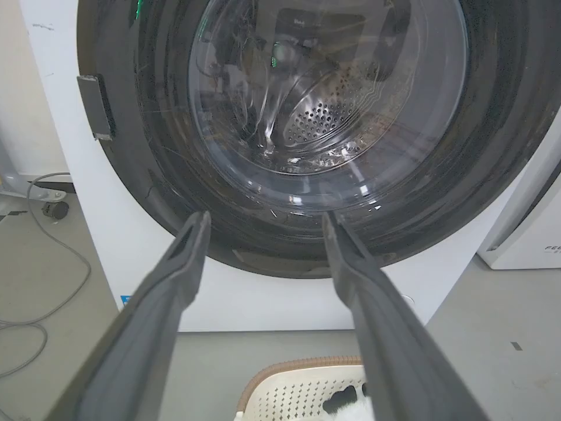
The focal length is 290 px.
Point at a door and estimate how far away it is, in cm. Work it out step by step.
Location: (508, 116)
Edge pixels: (100, 139), (542, 139)
Size in pixels = 542 − 100 = 442 px
Physical size ≈ 47.5 cm
Distance from the camera = focal length × physical size ÷ size in pixels = 290 × 47.5 ÷ 442 = 31.2 cm
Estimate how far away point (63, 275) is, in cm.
68.8
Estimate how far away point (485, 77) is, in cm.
29.1
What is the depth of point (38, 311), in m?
0.604
